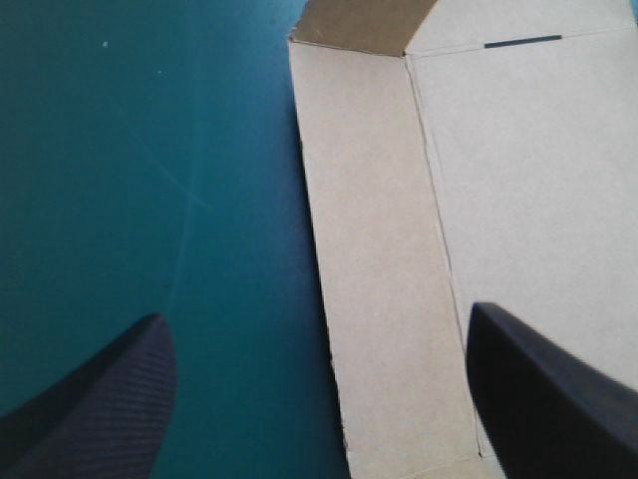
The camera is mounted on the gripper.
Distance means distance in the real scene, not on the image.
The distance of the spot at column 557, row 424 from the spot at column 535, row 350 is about 0.015 meters.
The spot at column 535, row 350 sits 0.092 meters from the camera.
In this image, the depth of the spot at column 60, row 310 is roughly 0.336 meters.
